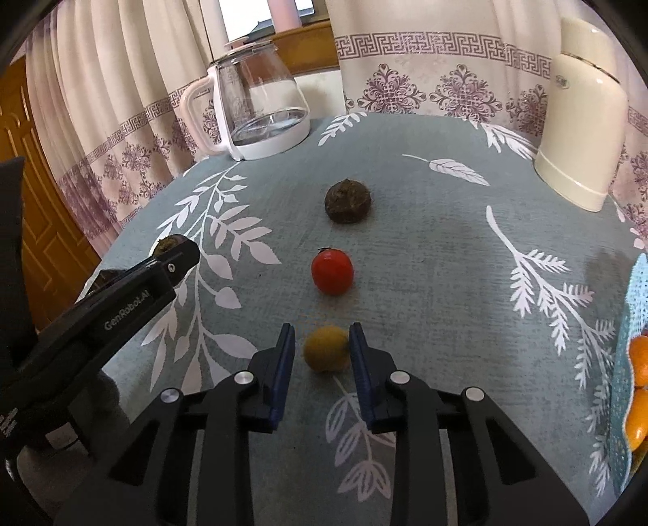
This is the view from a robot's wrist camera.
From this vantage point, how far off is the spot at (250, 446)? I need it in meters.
I'd estimate 0.111 meters.
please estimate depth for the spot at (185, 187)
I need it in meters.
It's roughly 0.344 meters from the lens.
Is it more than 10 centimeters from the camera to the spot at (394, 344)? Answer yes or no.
yes
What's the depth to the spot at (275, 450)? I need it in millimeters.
The spot at (275, 450) sits about 108 millimeters away.
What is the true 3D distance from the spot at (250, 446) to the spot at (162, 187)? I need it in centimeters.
I'd say 86.9 centimeters.
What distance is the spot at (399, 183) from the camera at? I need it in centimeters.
The camera is 23.8 centimeters from the spot at (399, 183).
